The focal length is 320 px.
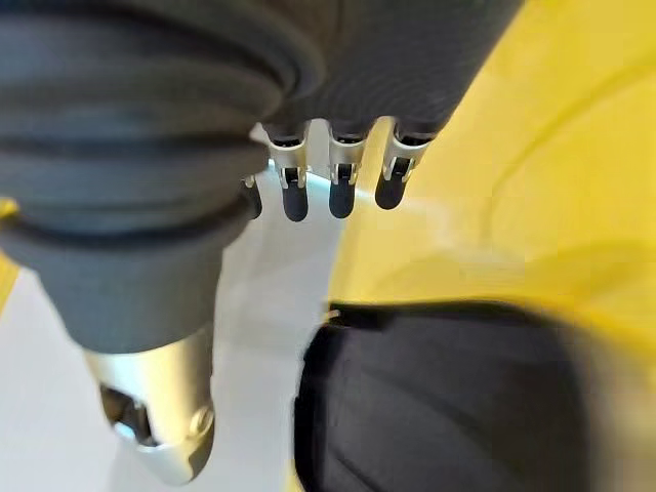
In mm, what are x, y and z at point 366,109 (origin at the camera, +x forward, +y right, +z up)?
(85, 14, 40)

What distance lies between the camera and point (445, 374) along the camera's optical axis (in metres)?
0.153

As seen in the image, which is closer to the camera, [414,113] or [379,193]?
[414,113]

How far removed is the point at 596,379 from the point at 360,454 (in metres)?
0.114

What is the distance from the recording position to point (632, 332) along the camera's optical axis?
0.592ft

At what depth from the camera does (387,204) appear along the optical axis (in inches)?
6.75

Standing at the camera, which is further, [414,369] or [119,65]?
[414,369]

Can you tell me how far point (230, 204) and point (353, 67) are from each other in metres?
0.040

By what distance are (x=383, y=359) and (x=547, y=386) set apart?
0.072m

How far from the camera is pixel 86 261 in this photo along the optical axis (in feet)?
0.177

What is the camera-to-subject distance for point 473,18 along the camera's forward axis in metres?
0.062

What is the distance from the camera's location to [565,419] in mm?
137

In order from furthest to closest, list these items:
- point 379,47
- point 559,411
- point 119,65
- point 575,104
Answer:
point 575,104
point 559,411
point 379,47
point 119,65

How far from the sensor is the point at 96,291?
5.8 centimetres

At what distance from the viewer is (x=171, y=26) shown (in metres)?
0.042

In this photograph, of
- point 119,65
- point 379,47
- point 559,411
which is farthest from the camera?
point 559,411

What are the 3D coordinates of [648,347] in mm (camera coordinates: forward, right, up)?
(169, 178, -46)

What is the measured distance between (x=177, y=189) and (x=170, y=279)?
19mm

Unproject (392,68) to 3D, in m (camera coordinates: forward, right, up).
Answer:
(0.072, 0.018, 0.043)

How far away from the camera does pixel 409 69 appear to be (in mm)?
73

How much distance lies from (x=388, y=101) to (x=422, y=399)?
0.426ft

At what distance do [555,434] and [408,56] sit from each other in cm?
15.5

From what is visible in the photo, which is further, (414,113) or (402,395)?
(402,395)
